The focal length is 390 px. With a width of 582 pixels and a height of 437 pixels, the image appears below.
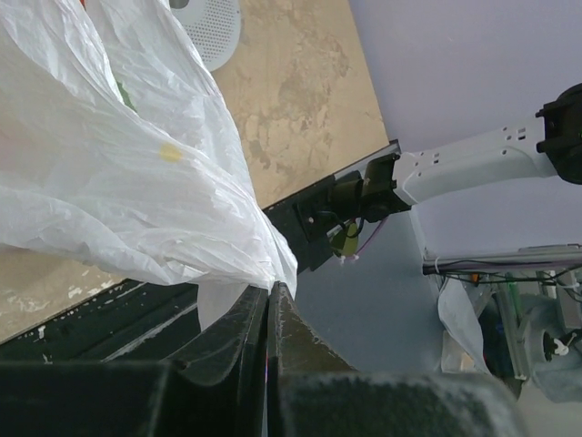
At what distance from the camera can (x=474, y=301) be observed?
1101mm

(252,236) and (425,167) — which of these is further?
(425,167)

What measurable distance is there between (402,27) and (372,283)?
0.517 meters

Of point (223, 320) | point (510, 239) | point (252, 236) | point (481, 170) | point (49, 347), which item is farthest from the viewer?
point (510, 239)

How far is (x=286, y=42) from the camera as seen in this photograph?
65.8cm

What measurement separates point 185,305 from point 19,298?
166mm

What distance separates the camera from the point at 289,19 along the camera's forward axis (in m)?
0.670

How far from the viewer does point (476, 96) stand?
2.463 ft

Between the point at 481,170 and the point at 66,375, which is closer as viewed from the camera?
the point at 66,375

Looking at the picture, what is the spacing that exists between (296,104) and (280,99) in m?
0.037

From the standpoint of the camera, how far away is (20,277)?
13.71 inches

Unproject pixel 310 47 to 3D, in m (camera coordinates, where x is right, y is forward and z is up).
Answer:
(0.035, 0.706, 0.308)

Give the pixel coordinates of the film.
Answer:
(81, 164)

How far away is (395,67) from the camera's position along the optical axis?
2.712 feet

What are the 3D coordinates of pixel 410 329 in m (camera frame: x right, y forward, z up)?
(0.260, 0.845, -0.240)

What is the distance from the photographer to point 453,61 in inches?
29.71

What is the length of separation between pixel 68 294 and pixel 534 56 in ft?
2.581

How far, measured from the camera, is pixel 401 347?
31.78 inches
